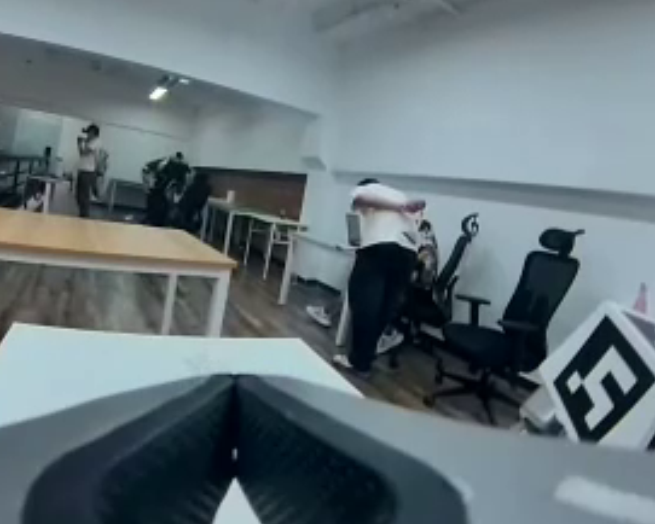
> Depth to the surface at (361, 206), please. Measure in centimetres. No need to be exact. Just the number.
214
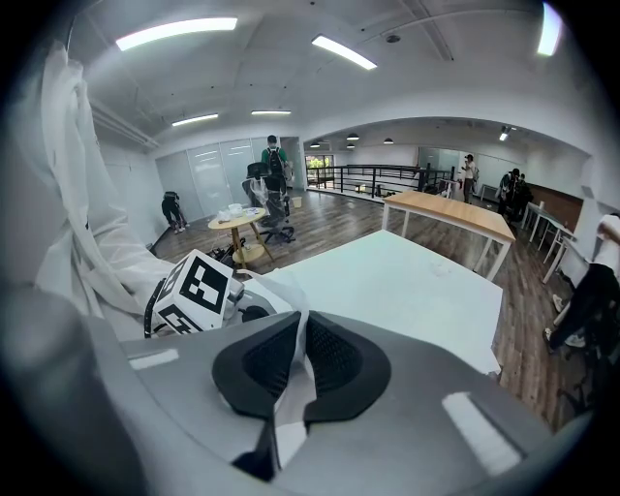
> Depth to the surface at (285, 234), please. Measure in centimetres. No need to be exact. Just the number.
215
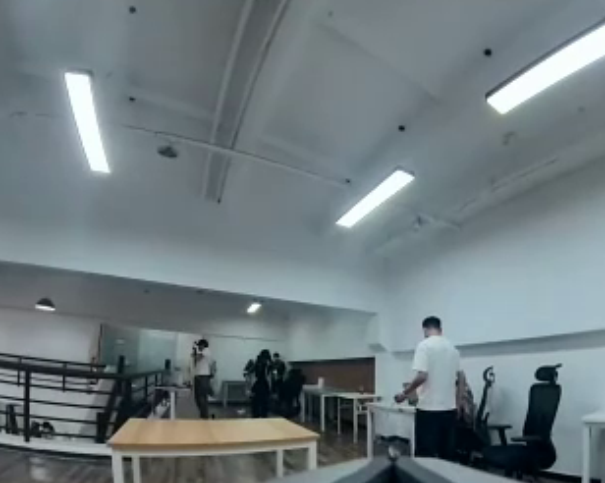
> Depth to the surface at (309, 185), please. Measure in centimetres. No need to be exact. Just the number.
354
